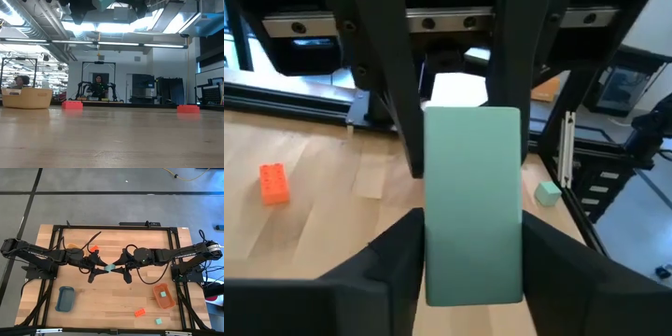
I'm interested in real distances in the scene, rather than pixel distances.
From the spot at pixel (516, 300) to the spot at pixel (629, 43) it is one hundred forty-two inches.
Of the spot at pixel (498, 319) and the block at (473, 200), the lower depth value goes to the block at (473, 200).
The camera is separated from the spot at pixel (516, 300) by four inches.
Looking at the spot at pixel (406, 197) and the spot at pixel (588, 198), what sits nearer the lens is the spot at pixel (406, 197).
The camera is separated from the spot at pixel (606, 37) by seven inches.
